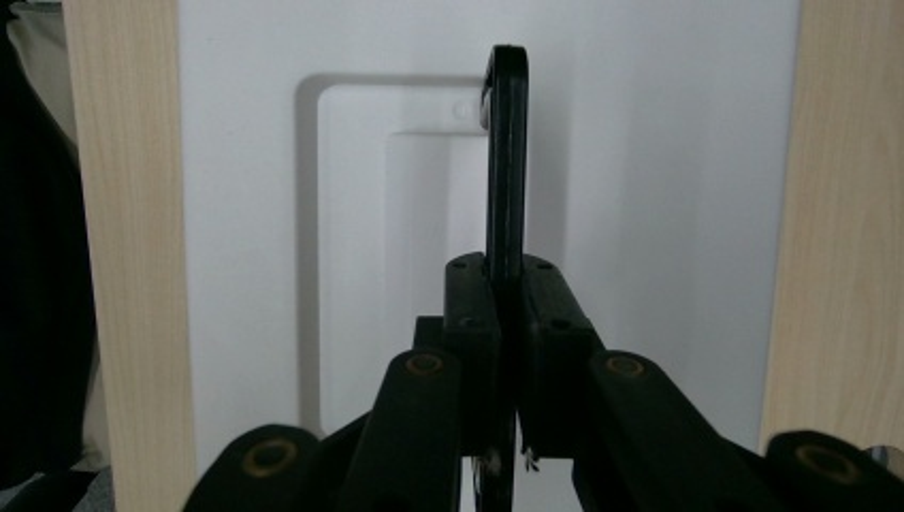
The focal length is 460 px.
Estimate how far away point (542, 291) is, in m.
0.091
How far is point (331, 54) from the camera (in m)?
0.269
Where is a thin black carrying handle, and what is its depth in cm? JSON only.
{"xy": [504, 99], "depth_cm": 8.9}
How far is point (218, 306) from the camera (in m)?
0.288
